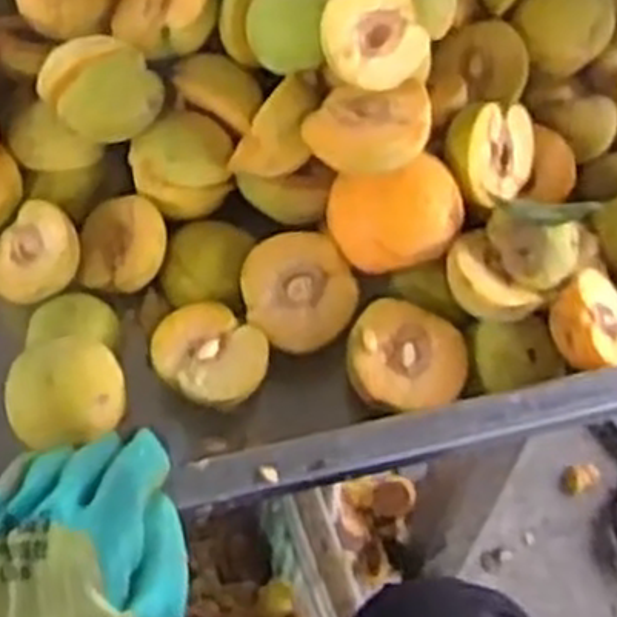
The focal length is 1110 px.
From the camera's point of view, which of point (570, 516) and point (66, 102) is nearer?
point (66, 102)

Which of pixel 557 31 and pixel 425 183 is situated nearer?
pixel 425 183

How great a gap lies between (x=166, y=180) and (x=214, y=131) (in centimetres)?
4.3

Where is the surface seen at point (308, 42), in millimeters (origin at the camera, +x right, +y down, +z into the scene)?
(1, -150, 620)

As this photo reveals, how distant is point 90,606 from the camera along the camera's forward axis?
487 mm

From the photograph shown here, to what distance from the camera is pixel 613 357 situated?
0.625m

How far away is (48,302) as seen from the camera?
2.073ft

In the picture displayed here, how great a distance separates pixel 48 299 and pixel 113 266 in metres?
0.043

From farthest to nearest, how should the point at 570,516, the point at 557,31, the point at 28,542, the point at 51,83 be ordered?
the point at 570,516, the point at 557,31, the point at 51,83, the point at 28,542

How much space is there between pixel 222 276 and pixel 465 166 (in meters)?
0.154

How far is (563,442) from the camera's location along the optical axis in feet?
3.636

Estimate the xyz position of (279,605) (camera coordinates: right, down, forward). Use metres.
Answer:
(-0.023, 0.208, 0.830)

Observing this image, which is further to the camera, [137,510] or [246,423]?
[246,423]

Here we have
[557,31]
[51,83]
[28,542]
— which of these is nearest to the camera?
[28,542]

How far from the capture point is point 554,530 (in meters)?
1.082

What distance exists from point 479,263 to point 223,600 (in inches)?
14.64

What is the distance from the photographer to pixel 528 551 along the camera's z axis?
1.067 metres

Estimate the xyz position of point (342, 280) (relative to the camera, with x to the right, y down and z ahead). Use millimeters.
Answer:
(19, -17, 648)

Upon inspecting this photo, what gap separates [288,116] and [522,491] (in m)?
0.586

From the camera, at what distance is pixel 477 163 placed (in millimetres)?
645

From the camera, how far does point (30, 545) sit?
1.646ft

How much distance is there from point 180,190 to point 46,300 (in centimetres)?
10.2

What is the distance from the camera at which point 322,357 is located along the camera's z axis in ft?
2.123
